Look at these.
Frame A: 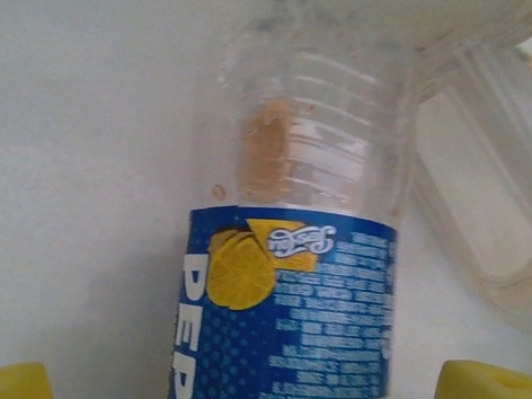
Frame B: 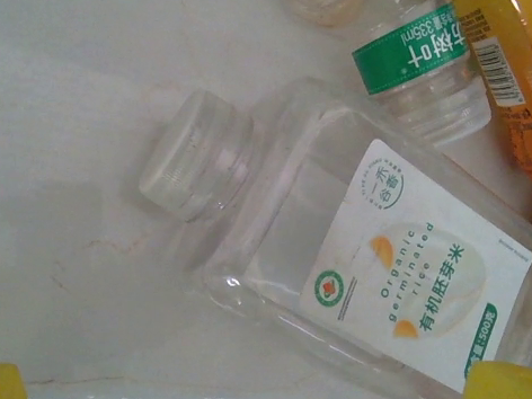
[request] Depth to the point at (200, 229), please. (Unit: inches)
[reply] 6.8 in
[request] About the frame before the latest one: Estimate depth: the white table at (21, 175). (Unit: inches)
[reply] 5.4 in
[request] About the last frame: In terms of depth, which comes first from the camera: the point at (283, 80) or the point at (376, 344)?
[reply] the point at (376, 344)
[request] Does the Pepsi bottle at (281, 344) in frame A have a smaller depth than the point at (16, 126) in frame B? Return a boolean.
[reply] true
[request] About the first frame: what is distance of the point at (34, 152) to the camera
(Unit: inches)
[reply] 5.5 in
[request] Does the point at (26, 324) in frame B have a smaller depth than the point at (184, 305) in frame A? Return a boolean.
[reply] false
